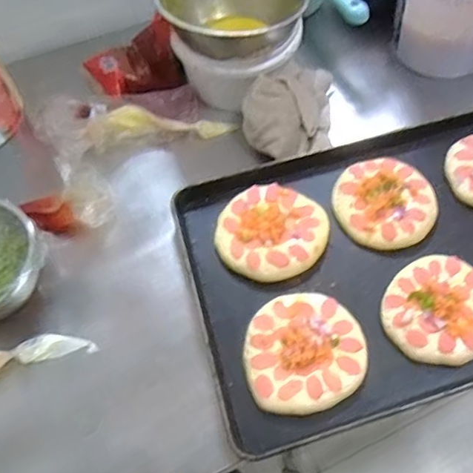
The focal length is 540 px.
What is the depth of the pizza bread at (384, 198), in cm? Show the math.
Opposite edges: (331, 203), (438, 203)
Real size ≈ 15.6 cm
Apparent size = 438 - 331 = 107 px
Distance = focal length × real size / apparent size = 540 × 15.6 / 107 = 78.7 cm
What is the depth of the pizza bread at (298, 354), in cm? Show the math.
Opposite edges: (243, 354), (368, 354)
Real size ≈ 15.7 cm
Apparent size = 368 - 243 = 125 px
Distance = focal length × real size / apparent size = 540 × 15.7 / 125 = 67.8 cm
